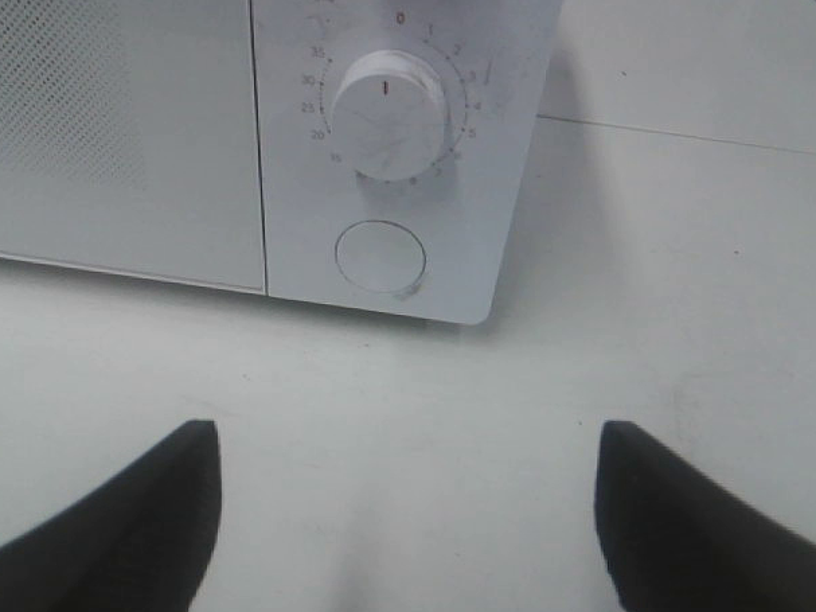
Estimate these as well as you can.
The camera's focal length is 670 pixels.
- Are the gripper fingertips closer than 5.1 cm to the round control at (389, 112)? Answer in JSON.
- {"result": false}
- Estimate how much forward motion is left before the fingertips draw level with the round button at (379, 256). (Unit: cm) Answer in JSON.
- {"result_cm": 14.9}
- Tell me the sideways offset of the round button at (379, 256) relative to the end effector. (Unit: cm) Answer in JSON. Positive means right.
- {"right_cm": -1.0}
